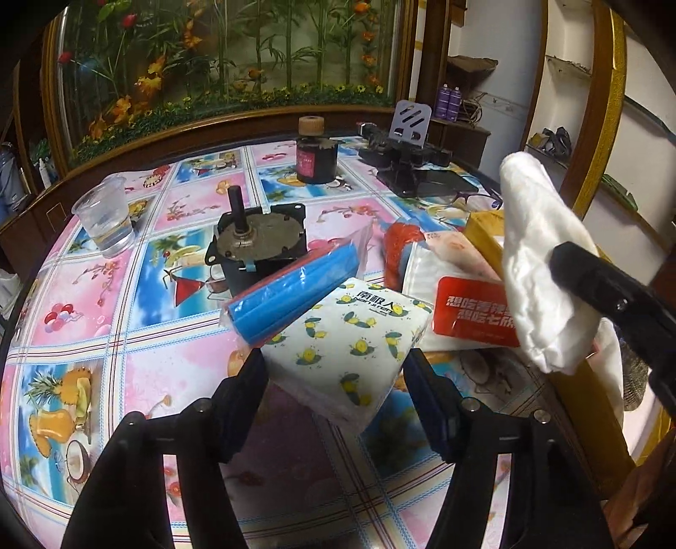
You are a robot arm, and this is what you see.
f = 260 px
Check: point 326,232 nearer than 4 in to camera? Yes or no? No.
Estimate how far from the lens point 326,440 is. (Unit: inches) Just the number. 5.0
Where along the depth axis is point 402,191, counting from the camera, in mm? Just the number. 327
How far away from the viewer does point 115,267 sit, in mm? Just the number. 210
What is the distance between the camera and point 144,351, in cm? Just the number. 15.2
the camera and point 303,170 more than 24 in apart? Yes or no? No.
